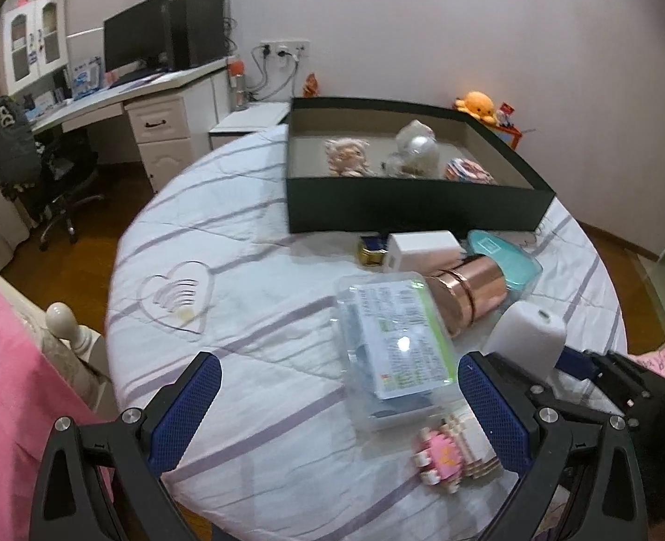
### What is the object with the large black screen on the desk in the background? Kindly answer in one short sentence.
It is a computer monitor.

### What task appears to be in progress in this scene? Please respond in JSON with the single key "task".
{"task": "sorting small items on a table, possibly into or out of an open box"}

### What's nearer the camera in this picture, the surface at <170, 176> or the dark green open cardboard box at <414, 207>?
The dark green open cardboard box at <414, 207>.

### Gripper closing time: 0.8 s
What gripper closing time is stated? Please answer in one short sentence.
The stated gripper closing time is 0.8 s.

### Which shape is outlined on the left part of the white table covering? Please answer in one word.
Heart

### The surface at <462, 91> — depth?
About 1121mm.

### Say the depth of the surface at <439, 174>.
About 327mm.

